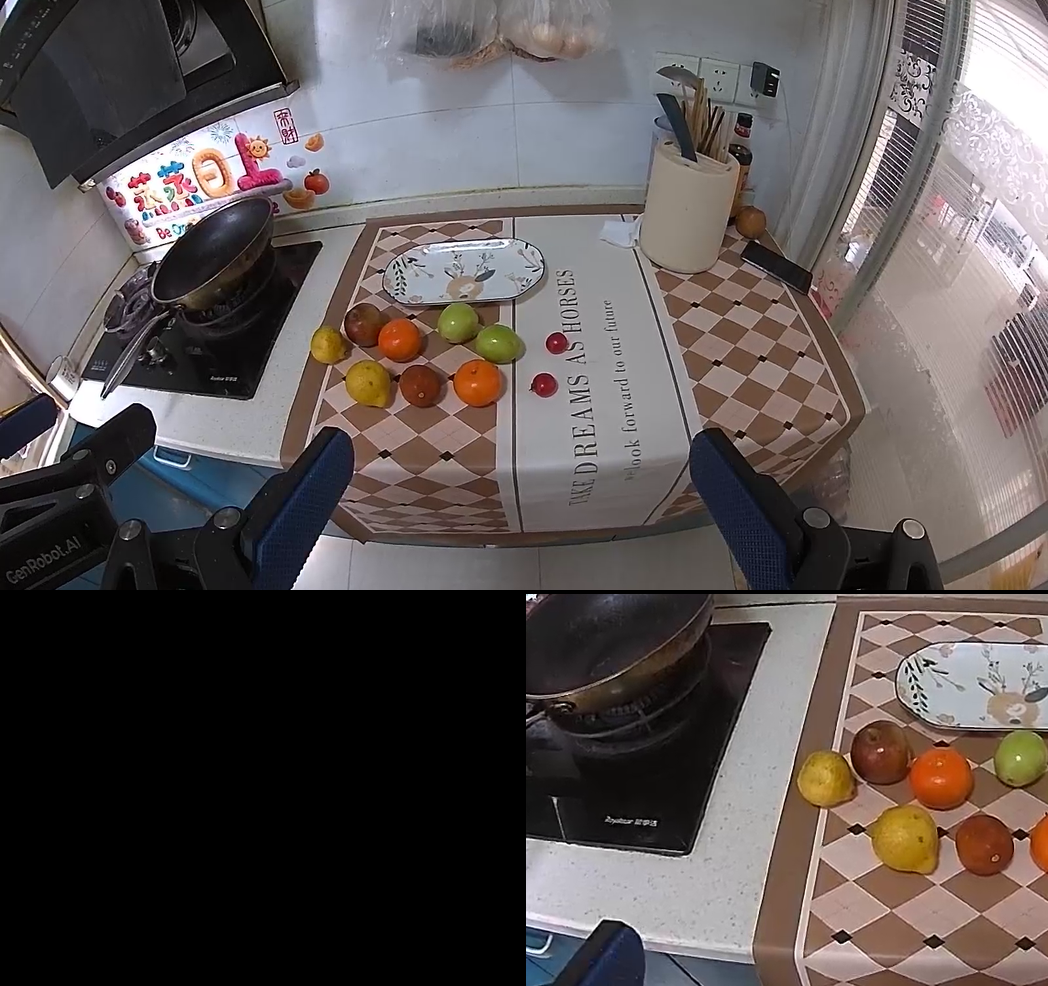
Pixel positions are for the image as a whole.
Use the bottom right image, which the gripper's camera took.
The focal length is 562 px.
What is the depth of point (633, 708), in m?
0.618
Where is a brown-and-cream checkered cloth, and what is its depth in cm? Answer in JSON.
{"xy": [942, 963], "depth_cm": 47.2}
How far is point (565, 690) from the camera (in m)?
0.646
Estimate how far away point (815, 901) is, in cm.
51.8
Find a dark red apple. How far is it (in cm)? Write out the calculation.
Position in the image: (882, 751)
Edge pixels: (881, 720), (881, 786)
Apparent span = 786 − 720 = 66 px
True span ≈ 6.8 cm
Distance from the camera = focal length × true span / apparent span = 562 × 6.8 / 66 = 57.9 cm
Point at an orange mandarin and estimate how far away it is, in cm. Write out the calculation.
Position in the image: (942, 776)
Edge pixels: (907, 779), (974, 779)
Apparent span = 974 − 907 = 67 px
True span ≈ 6.7 cm
Distance from the camera = focal length × true span / apparent span = 562 × 6.7 / 67 = 56.2 cm
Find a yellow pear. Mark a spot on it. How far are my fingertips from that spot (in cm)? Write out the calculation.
Where the fingertips would meet: pixel (870, 906), depth ≈ 13.1 cm
Yellow pear: pixel (824, 776), depth ≈ 55.8 cm
Forward = object depth − fingertip depth = 55.8 − 13.1 = 42.7 cm
Right of the fingertips ≈ -4.6 cm
Down from the fingertips ≈ -1.8 cm
Distance = √(forward² + right² + down²) = √(42.7² + (-4.6)² + (-1.8)²) = 43.0 cm
